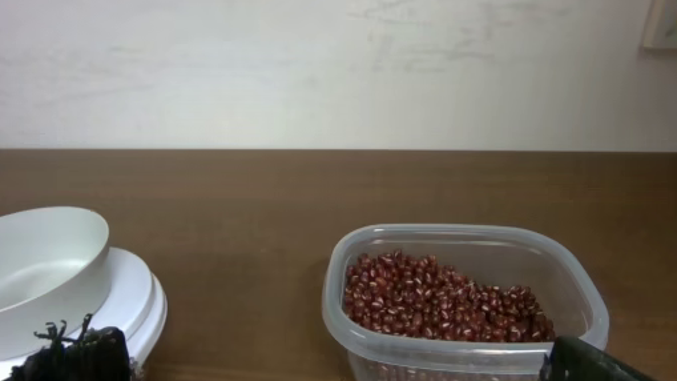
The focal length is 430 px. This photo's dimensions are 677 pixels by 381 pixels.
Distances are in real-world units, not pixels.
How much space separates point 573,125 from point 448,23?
0.743 feet

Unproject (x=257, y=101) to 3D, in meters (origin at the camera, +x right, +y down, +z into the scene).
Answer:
(-0.114, -0.124, 0.611)

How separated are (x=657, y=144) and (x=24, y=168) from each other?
0.886m

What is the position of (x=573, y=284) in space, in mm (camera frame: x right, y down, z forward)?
(145, 58, 263)

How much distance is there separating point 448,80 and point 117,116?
47.9 cm

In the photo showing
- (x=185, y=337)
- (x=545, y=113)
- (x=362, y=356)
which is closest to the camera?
(x=362, y=356)

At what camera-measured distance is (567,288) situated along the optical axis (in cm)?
26.9

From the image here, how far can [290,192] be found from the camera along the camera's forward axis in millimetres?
521

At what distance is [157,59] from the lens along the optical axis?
1.953 feet

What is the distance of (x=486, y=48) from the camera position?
1.808 ft

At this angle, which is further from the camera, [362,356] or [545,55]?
[545,55]

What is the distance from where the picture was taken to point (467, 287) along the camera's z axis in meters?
0.296

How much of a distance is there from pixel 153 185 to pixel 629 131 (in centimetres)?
64.1

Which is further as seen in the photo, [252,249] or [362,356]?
[252,249]

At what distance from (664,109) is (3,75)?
924mm

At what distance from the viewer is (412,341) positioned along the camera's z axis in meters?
0.223

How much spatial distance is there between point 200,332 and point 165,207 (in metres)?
0.214

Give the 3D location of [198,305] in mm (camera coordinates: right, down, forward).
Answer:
(-115, 95, 356)

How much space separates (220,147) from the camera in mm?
649

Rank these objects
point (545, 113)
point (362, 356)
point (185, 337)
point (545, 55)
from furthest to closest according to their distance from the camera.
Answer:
point (545, 113) > point (545, 55) > point (185, 337) > point (362, 356)

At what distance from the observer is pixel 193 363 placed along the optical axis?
0.305 m

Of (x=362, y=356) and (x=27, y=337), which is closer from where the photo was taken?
(x=362, y=356)

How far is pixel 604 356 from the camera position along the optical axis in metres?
0.077
